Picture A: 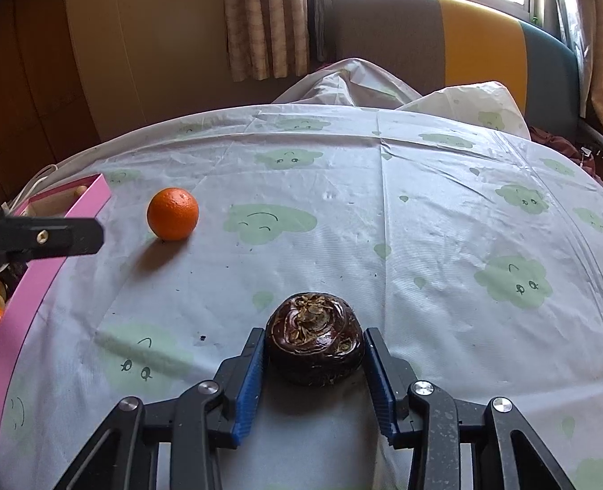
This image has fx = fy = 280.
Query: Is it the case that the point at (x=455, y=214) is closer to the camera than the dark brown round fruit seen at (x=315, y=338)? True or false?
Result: false
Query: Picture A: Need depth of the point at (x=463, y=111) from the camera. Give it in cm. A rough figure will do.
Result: 42 cm
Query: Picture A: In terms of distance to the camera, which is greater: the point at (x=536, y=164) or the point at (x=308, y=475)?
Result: the point at (x=536, y=164)
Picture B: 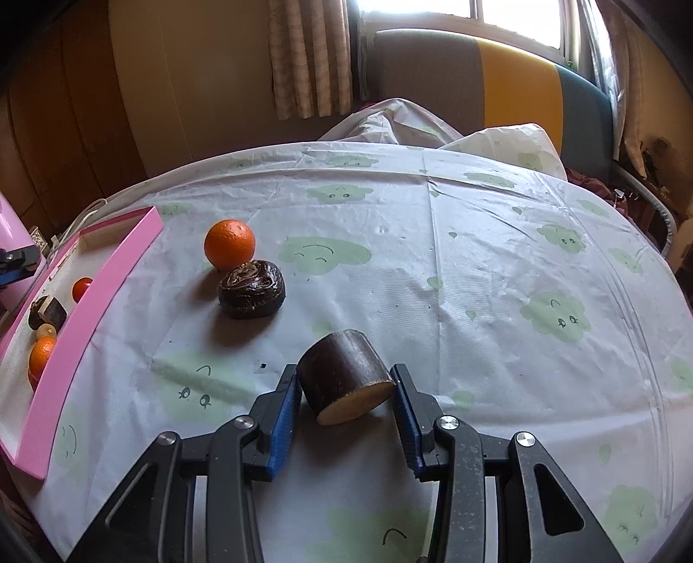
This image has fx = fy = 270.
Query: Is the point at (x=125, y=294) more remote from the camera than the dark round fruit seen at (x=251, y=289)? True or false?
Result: true
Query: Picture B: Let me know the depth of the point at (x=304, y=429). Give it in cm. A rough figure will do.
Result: 11 cm
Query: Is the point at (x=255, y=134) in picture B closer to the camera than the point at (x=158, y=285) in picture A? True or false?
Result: false
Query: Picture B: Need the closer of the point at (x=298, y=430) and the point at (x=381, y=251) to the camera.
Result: the point at (x=298, y=430)
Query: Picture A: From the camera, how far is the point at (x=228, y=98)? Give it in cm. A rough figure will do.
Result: 112 cm
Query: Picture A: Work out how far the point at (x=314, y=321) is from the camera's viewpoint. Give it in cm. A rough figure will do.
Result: 11 cm
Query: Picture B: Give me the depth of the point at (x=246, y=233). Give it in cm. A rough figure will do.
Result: 17 cm
